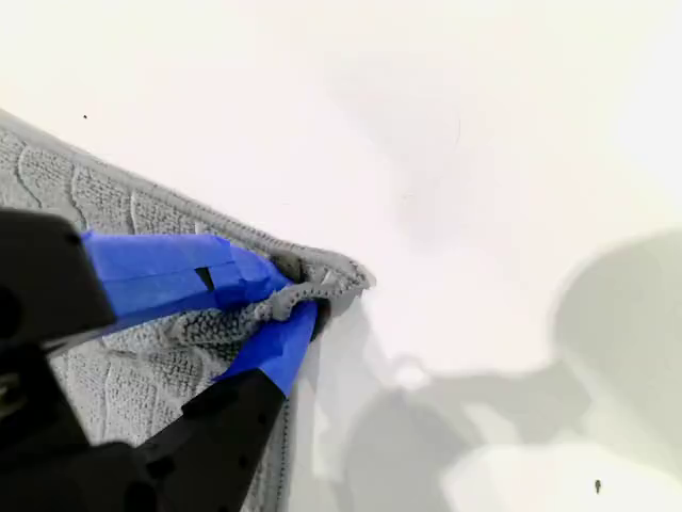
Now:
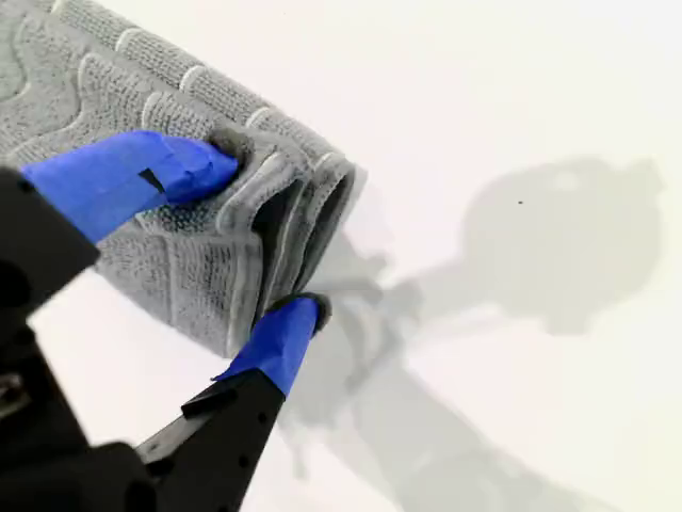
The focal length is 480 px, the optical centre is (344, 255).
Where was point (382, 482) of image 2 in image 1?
out of view
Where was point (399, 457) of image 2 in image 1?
out of view
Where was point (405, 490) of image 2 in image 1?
out of view
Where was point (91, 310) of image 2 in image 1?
out of view
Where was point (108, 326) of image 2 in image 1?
out of view
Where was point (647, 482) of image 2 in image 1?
out of view
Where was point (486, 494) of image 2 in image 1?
out of view
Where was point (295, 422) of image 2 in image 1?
out of view
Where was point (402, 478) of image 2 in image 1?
out of view
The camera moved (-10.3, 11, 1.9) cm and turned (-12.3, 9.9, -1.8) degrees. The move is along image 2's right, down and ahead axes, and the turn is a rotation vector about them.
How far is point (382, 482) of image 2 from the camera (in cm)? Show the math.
Same point in image 1: out of view, so can't triangulate
Depth ≈ 18.5 cm
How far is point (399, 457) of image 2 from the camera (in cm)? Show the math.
Same point in image 1: out of view, so can't triangulate
Depth ≈ 18.0 cm
